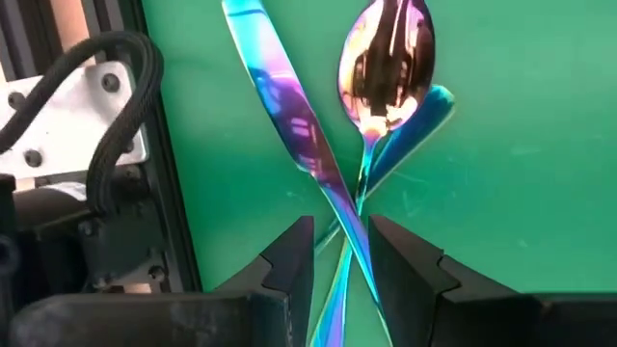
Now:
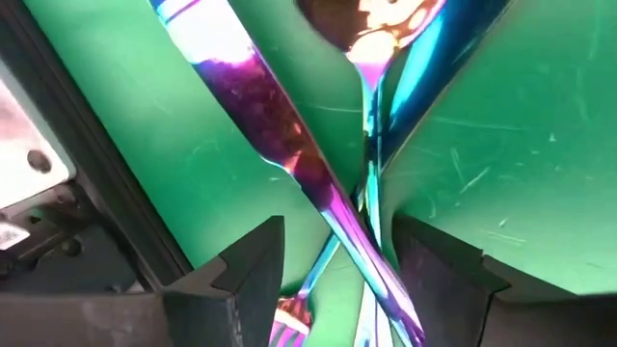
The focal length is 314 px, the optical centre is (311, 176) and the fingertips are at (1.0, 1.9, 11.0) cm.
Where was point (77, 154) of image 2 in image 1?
[153, 146]
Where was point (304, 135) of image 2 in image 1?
[330, 156]
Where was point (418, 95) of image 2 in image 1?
[390, 158]
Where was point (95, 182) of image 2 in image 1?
[157, 169]
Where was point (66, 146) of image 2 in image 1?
[148, 138]
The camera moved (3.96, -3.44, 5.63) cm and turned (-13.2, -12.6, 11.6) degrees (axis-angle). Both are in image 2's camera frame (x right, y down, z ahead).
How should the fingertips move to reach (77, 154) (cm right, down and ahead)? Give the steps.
Match in image 1: (153, 146)
Lens distortion: small
Corrected for the turn = (153, 146) rotated by (13.2, 12.6, -11.6) degrees = (218, 101)
Parallax in x = 218 - 77 = 141 px
Pixels from centre = 218 - 311 = -93 px
Depth = (focal length * move right - pixels from centre * move ahead) / parallax = (314 * 3.96 - (-93) * 5.63) / 141 = (1243.44 - (-523.59)) / 141 = 1767.03 / 141 = 12.5 cm
Right of the camera = (x - centre x) * depth / focal length = (77 - 311) * 12.5 / 314 = -9.3 cm
Down from the camera = (y - centre y) * depth / focal length = (154 - 176) * 12.5 / 314 = -0.9 cm
Offset = (right, down, depth) - fingertips = (-9.3, -0.9, 12.5) - (1.0, 1.9, 11.0) = (-10.3, -2.8, 1.5) cm
Is that point where the fingertips would close? no
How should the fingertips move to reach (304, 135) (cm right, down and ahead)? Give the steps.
Match in image 1: (330, 156)
Lens distortion: small
Corrected for the turn = (330, 156) rotated by (13.2, 12.6, -11.6) degrees = (391, 68)
Parallax in x = 391 - 304 = 87 px
Pixels from centre = 391 - 311 = 80 px
Depth = (focal length * move right - pixels from centre * move ahead) / parallax = (314 * 3.96 - 80 * 5.63) / 87 = (1243.44 - 450.4) / 87 = 793.04 / 87 = 9.1 cm
Right of the camera = (x - centre x) * depth / focal length = (304 - 311) * 9.1 / 314 = -0.2 cm
Down from the camera = (y - centre y) * depth / focal length = (135 - 176) * 9.1 / 314 = -1.2 cm
Offset = (right, down, depth) - fingertips = (-0.2, -1.2, 9.1) - (1.0, 1.9, 11.0) = (-1.2, -3.1, -1.9) cm
Is that point where the fingertips would close? no
